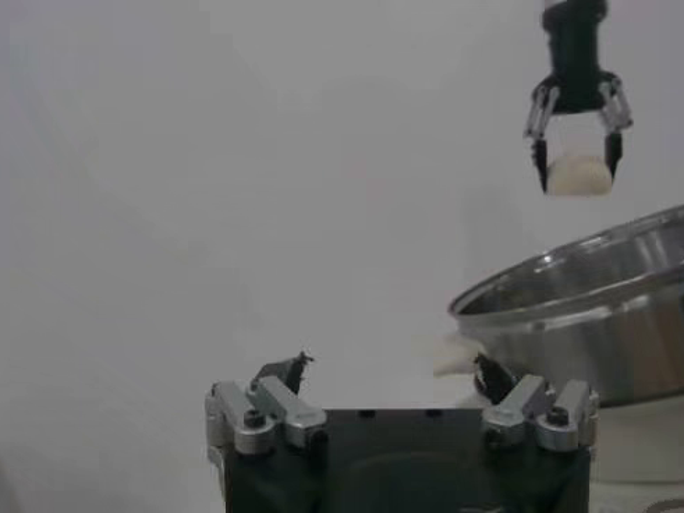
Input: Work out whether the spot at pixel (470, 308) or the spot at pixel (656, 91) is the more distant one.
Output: Farther: the spot at pixel (656, 91)
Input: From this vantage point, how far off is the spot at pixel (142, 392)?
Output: That's 0.664 meters.
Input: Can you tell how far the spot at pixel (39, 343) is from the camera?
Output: 0.649 meters, roughly.
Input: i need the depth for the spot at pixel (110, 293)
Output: Maybe 0.662 meters.
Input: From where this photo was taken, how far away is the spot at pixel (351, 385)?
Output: It's about 0.701 meters away.
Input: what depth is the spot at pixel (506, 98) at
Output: It's about 0.754 meters away.
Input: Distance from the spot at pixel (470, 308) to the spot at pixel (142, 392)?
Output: Estimated: 0.485 meters.
